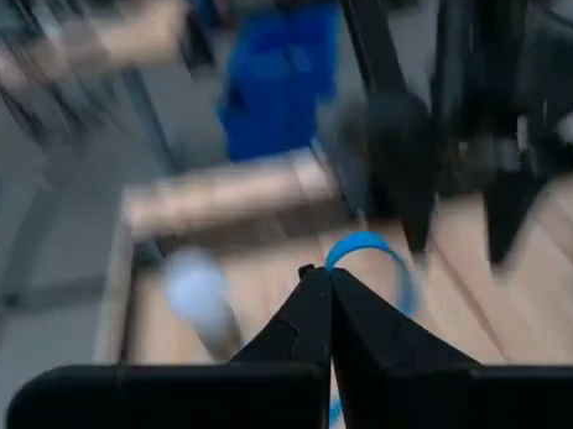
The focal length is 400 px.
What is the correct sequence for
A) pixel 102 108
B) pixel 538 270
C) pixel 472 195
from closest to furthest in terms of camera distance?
pixel 538 270 < pixel 472 195 < pixel 102 108

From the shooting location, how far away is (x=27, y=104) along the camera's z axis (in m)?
3.007

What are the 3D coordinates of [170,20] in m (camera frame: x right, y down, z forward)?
(-0.459, -0.767, 1.590)

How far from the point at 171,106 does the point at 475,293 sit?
2523 millimetres

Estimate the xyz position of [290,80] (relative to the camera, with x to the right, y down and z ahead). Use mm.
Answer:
(15, -535, 1612)

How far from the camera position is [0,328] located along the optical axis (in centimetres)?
159.0

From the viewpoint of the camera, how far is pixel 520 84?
0.230 m

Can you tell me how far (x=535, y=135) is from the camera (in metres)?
0.260

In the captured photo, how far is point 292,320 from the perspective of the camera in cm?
7.4

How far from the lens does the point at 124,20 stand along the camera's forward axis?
1670 millimetres

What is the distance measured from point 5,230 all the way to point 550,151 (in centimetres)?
240.6

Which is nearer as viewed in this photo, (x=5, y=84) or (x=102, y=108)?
(x=5, y=84)

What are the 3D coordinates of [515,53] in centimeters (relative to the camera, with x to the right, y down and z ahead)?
(13.8, -9.7, 23.8)

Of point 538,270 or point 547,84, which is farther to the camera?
point 538,270

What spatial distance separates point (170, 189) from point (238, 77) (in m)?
1.075

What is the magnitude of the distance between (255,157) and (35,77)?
0.891 metres

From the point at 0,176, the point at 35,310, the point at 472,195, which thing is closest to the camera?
the point at 472,195

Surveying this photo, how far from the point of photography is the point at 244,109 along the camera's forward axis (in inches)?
65.90

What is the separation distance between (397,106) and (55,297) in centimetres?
181.1

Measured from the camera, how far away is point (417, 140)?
24.0cm

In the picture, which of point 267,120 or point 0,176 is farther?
point 0,176

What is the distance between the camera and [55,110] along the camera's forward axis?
2.940 metres

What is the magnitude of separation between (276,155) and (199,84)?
4.330 feet
